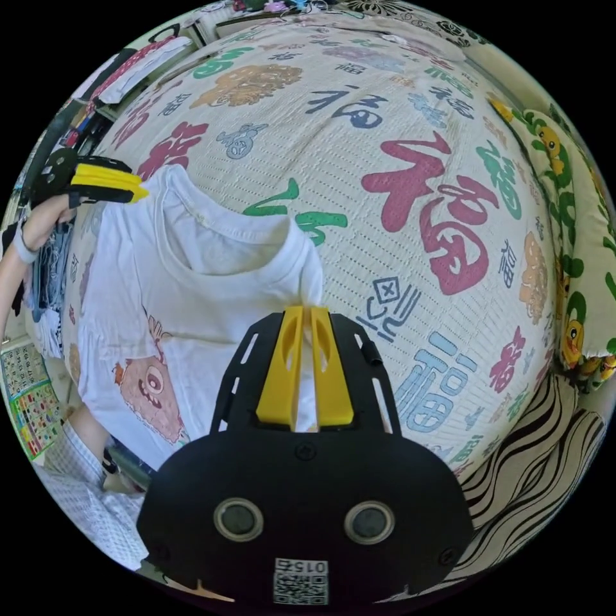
<question>Which of the surface at (333, 176) and the surface at (158, 361) is at the greater distance from the camera?</question>
<answer>The surface at (158, 361).</answer>
<question>How far is it from the surface at (256, 308) over to the surface at (210, 262)?</question>
<answer>About 6.3 centimeters.</answer>
<question>Please tell me the depth of the surface at (201, 184) as seen from the camera.</question>
<answer>About 14.1 centimeters.</answer>
<question>Need depth of the surface at (210, 262) from the camera.</question>
<answer>About 15.2 centimeters.</answer>
<question>the surface at (179, 419) or the surface at (256, 308) nearer to camera</question>
<answer>The surface at (256, 308).</answer>
<question>At what distance from the camera does the surface at (154, 266) appear?</question>
<answer>About 15.2 centimeters.</answer>
<question>What's the as-the-crow-flies distance from the surface at (179, 419) to the surface at (333, 176)?</question>
<answer>About 34.1 centimeters.</answer>
